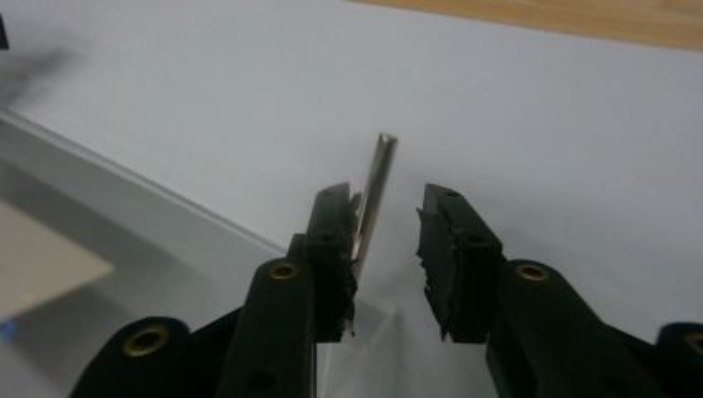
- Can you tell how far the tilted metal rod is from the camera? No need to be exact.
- 0.16 metres.
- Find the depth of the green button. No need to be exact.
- I can't find the green button in this picture.
